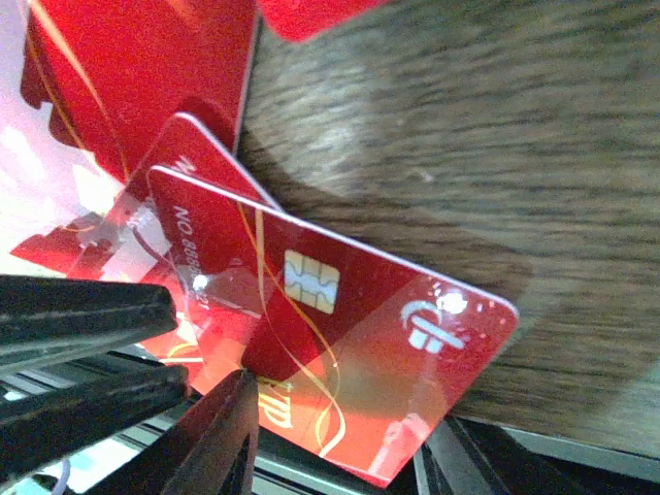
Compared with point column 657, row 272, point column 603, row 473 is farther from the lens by 0.048 m.
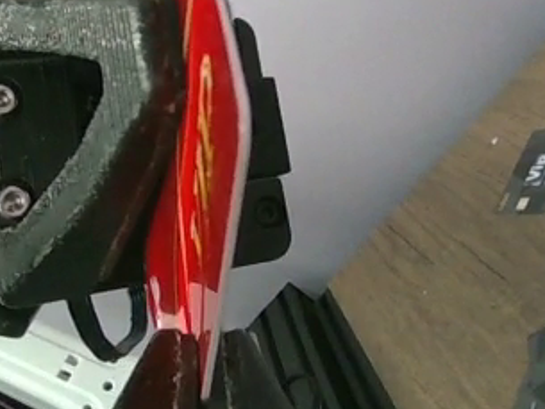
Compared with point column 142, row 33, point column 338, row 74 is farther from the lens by 0.630 m.
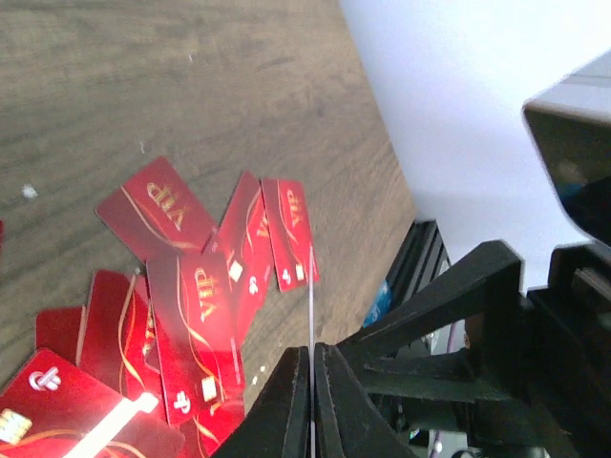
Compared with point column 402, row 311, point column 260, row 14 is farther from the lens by 0.188 m.
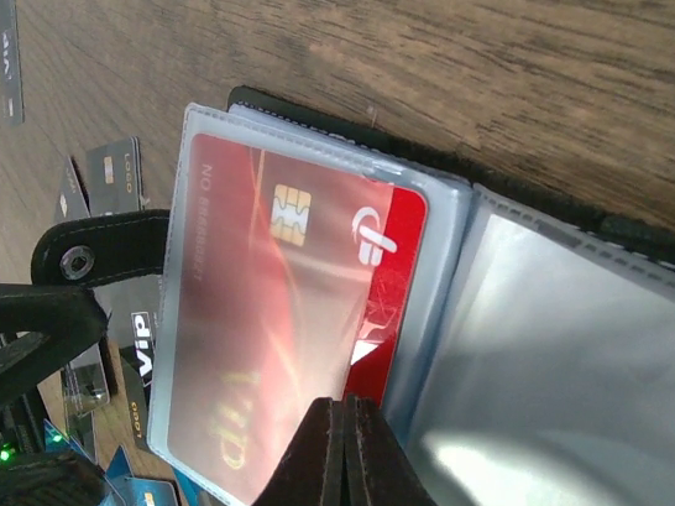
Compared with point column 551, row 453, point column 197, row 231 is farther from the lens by 0.040 m.
